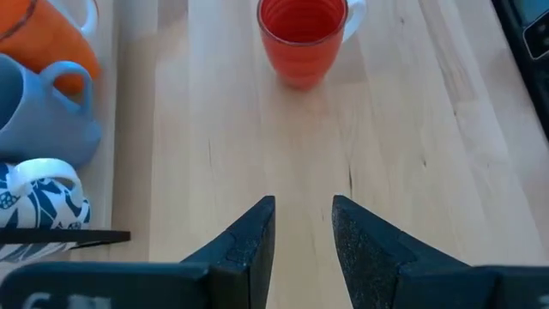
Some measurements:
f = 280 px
**How would you describe where the red mug at (305, 26) is, relative to the fingers, on all three gripper axes, in meters? Answer in JSON. Use signs: + is right and down and forward.**
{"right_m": 0.021, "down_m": -0.088, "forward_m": 0.244}

**Would you say the handle at (33, 170) is less than 0.1 m from the gripper's fingertips? Answer in JSON.**
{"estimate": false}

**Is the blue mug at (50, 129) to the gripper's left or to its right? Answer in JSON.**
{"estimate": "left"}

**how far till the fingertips are even with the blue mug at (50, 129)
(in meters) Answer in JSON.**
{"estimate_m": 0.137}

